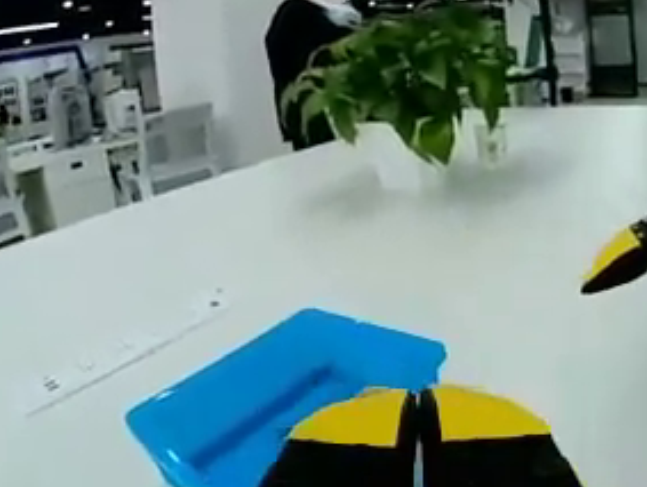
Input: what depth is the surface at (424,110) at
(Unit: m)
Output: 0.71 meters
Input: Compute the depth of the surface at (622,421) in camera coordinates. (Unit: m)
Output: 0.24 meters
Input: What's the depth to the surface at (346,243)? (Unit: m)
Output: 0.63 meters
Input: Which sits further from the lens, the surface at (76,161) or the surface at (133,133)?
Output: The surface at (133,133)
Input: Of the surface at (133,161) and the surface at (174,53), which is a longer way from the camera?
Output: The surface at (174,53)
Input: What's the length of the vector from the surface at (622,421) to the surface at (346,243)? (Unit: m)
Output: 0.43 meters
